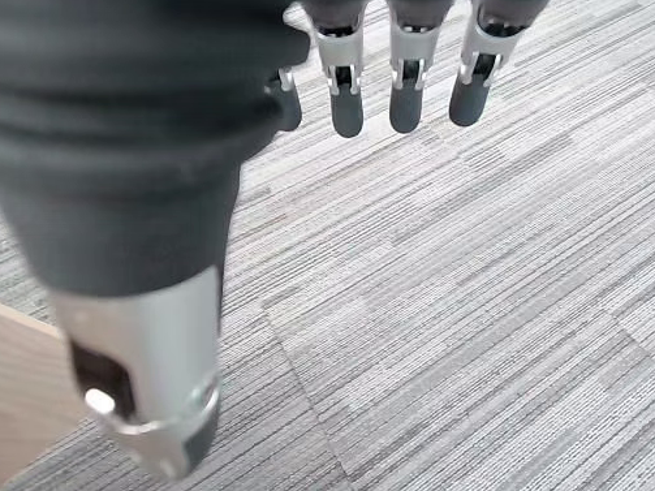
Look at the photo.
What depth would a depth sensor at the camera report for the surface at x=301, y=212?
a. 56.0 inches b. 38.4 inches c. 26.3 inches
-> c
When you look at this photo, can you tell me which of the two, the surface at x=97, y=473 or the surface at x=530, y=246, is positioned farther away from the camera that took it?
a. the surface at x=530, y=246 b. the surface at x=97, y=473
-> a
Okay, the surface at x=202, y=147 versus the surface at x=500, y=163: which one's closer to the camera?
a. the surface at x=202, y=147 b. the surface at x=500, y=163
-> a
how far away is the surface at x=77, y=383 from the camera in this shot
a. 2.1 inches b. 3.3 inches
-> b
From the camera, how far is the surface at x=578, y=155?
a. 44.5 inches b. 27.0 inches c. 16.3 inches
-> b
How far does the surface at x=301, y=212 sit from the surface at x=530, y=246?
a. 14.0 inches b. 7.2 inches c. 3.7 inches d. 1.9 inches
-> a
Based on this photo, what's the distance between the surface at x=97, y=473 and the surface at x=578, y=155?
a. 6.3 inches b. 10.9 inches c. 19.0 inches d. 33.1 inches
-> d
